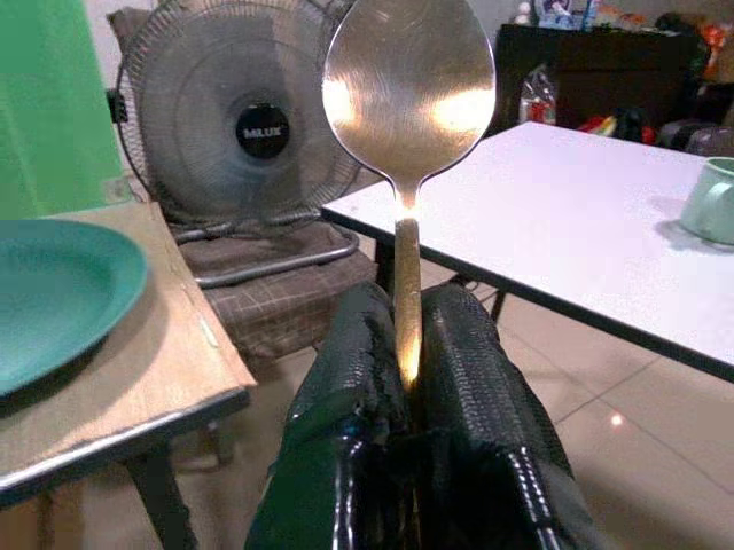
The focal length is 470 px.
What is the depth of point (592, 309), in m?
0.386
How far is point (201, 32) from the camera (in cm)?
70.6
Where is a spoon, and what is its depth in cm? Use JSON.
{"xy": [408, 68], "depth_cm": 11.9}
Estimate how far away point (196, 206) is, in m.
0.846
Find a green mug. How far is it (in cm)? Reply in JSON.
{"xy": [707, 217], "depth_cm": 50.3}
